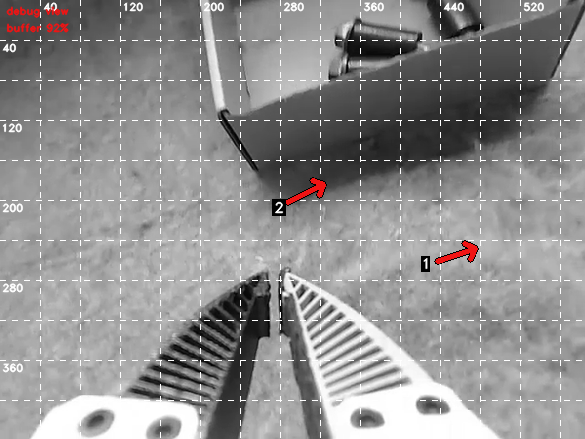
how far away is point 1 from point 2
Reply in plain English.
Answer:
The segment joining point 2 and point 1 has a length of 7.4 cm.
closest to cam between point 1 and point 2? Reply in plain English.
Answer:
Comparing how far point 1 and point 2 are from the camera, the nearer is point 1.
